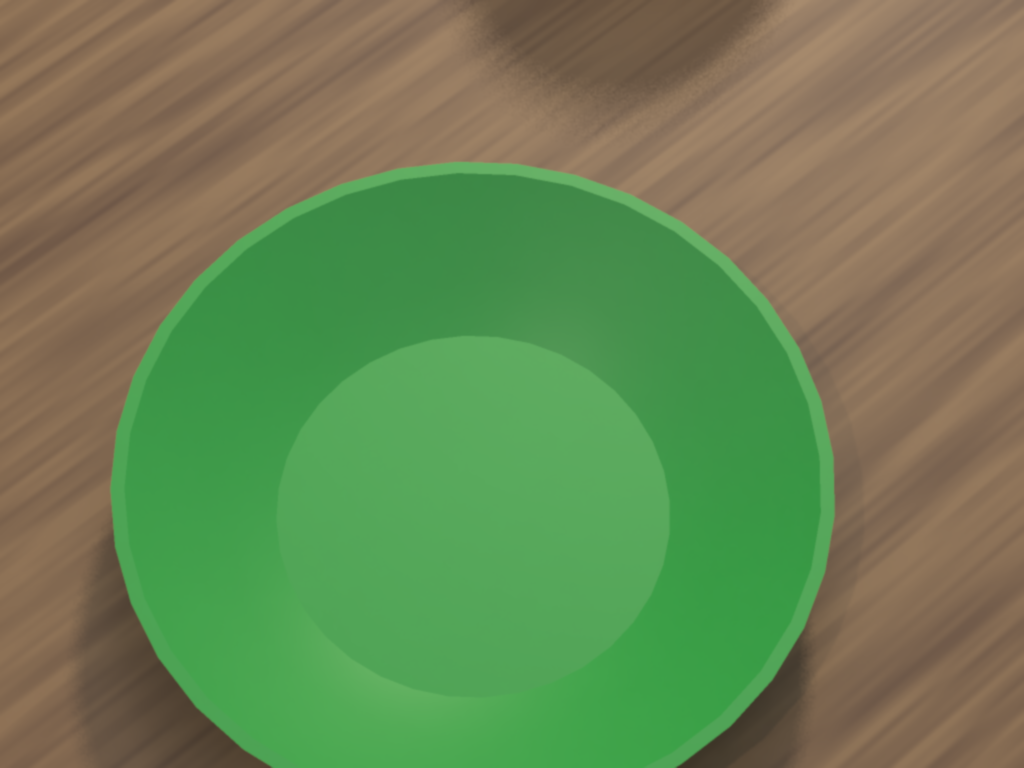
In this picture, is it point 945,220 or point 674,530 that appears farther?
point 945,220

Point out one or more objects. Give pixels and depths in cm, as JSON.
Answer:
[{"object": "plate", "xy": [472, 480], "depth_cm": 59.4}]

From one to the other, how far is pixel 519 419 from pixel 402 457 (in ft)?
0.09

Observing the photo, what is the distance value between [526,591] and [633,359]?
6.1 cm

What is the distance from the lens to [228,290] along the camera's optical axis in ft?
1.95

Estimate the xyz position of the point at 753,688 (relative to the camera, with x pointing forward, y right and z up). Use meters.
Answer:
(0.552, 0.050, -0.064)

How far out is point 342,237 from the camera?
0.60 meters

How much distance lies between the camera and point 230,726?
54.6 centimetres

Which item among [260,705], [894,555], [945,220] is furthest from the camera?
[945,220]

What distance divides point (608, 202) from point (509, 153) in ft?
0.14

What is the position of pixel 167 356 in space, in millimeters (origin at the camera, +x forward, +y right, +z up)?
(585, -76, 6)

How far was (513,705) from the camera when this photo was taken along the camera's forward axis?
56.9cm

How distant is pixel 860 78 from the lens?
25.51 inches

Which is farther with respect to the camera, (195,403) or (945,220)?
(945,220)

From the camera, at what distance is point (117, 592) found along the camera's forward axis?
1.921 ft

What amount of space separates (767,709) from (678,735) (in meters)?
0.03

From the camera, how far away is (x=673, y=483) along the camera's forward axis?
59.4cm

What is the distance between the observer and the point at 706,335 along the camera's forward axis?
59.7 cm
